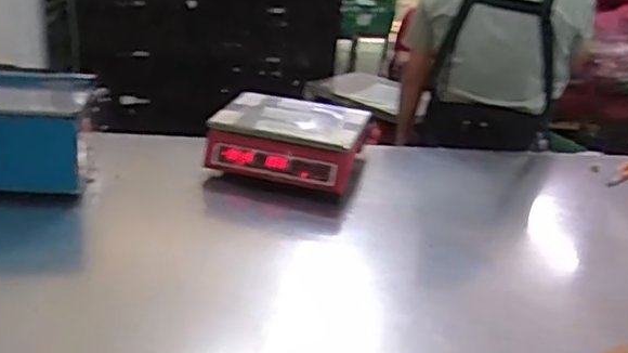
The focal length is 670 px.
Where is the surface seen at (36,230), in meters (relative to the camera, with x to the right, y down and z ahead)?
(-0.515, 0.098, 1.209)

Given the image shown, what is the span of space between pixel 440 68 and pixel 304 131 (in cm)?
71.3

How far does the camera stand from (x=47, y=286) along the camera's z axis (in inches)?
47.47

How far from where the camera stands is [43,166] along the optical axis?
1.207 meters

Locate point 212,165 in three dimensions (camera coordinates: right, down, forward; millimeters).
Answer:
(-214, -24, 1414)

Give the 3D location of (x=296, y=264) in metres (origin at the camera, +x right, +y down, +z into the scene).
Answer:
(-0.032, 0.156, 1.187)

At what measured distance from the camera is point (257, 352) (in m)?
1.202

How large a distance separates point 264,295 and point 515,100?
1.072 m

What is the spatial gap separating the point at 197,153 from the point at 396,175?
1.436 feet

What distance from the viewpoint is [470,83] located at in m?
1.958

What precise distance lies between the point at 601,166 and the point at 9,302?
1387 millimetres

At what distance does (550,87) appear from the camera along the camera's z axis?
77.03 inches

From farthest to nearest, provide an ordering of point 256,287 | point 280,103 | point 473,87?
point 473,87, point 280,103, point 256,287

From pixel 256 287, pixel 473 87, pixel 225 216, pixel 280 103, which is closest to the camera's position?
pixel 256 287

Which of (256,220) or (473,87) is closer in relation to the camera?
(256,220)

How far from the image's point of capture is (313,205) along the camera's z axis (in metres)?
1.373

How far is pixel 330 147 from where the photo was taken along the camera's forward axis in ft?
4.482

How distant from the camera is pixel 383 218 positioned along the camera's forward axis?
4.324ft

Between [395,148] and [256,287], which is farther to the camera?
[395,148]

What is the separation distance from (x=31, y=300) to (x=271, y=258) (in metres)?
0.451

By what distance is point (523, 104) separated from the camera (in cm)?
194.7

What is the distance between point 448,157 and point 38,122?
3.044ft
